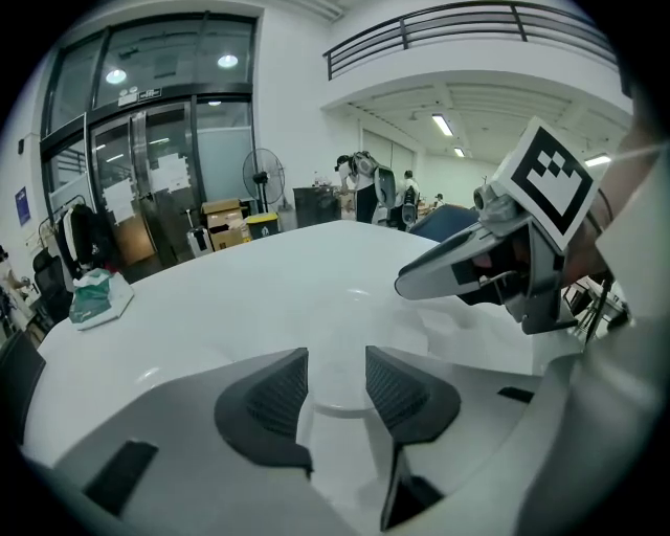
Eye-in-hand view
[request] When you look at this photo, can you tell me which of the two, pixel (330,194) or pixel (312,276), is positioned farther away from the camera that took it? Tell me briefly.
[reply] Of pixel (330,194) and pixel (312,276), the camera is farther from pixel (330,194).
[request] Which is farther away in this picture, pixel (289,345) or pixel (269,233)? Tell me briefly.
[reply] Comparing pixel (269,233) and pixel (289,345), the more distant object is pixel (269,233).
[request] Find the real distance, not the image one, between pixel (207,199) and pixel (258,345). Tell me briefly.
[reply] The direct distance between pixel (207,199) and pixel (258,345) works out to 110.4 in.
